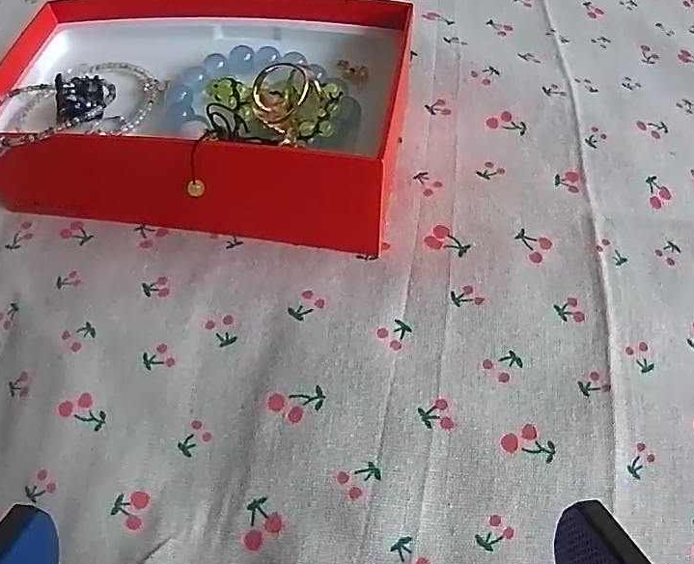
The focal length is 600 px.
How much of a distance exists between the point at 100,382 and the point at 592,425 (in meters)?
0.18

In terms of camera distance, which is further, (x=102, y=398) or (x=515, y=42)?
(x=515, y=42)

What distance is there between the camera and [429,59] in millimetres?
284

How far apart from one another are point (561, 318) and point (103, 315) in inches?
6.84

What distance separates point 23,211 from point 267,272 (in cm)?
12.7

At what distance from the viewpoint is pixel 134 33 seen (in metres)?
0.25

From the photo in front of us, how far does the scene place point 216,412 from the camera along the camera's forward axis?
0.20 m

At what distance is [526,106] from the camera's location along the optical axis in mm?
270

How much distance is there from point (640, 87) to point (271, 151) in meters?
0.22

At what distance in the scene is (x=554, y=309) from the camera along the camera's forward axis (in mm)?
215

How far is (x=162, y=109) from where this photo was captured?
226mm

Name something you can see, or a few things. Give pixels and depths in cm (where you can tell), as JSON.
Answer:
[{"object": "small gold disc", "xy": [196, 187], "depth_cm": 20.5}, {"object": "cherry-print bedspread", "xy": [402, 391], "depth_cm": 19.7}, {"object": "pale blue bead bracelet", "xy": [190, 93]}]

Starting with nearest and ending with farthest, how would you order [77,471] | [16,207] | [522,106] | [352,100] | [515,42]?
[77,471] → [352,100] → [16,207] → [522,106] → [515,42]

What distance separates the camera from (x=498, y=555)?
171 mm

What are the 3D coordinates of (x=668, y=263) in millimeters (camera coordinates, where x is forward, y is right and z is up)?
(227, 137, 11)

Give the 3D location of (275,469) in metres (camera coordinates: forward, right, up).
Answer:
(0.187, -0.023, -0.061)

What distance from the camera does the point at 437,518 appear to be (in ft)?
0.59

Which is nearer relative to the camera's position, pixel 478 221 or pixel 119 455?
pixel 119 455
